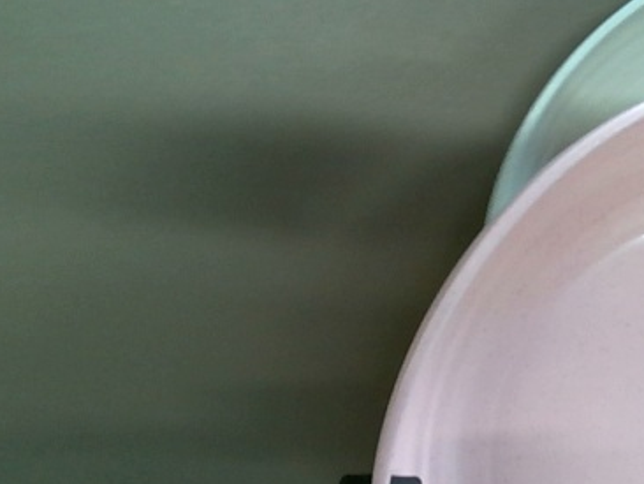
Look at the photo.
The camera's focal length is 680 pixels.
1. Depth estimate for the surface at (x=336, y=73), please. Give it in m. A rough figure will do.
0.21 m
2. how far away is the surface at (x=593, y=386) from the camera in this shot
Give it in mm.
180 mm
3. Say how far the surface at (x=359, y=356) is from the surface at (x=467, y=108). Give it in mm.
93 mm
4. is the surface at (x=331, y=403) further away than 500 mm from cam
no
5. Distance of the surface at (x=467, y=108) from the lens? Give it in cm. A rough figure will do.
22 cm
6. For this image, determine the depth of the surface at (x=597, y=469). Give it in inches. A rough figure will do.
7 in
